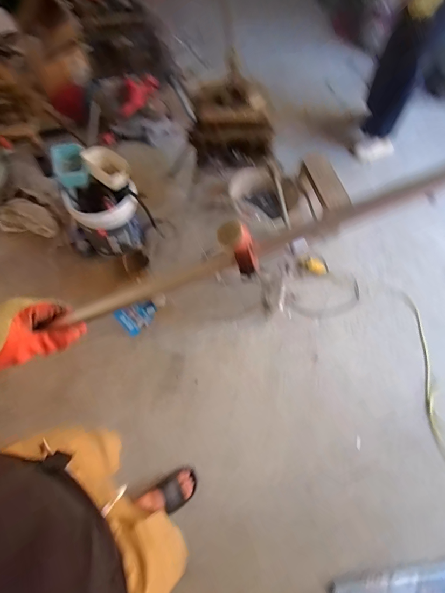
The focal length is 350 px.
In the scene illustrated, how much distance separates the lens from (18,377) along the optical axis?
5.122ft

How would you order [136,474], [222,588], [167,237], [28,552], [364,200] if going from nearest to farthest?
[28,552] < [222,588] < [136,474] < [167,237] < [364,200]

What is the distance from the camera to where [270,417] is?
1.545 m

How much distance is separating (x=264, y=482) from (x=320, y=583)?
365 millimetres

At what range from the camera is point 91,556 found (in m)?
0.380

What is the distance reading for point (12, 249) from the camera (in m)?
1.895

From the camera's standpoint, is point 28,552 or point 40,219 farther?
point 40,219

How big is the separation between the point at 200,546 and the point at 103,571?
1.123 metres

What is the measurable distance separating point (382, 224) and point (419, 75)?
1.073 metres

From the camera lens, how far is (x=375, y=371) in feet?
5.341

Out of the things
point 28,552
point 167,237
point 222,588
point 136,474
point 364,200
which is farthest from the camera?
point 364,200

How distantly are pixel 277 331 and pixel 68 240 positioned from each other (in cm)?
121.2

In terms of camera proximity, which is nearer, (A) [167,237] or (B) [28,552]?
(B) [28,552]

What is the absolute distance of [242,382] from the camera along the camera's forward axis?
1.610 m

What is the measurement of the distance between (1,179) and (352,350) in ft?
6.723

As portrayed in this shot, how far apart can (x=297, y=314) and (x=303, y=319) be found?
0.041m

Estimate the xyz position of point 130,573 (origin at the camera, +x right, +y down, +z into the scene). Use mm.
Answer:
(-149, 448, 565)

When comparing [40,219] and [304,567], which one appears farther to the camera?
[40,219]

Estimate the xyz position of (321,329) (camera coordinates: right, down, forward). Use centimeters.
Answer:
(47.9, 16.1, 169.7)

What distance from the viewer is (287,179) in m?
2.078

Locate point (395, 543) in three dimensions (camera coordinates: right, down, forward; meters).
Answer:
(0.637, 0.909, 1.288)

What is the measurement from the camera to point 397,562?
1264 millimetres

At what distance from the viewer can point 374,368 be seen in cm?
163.1
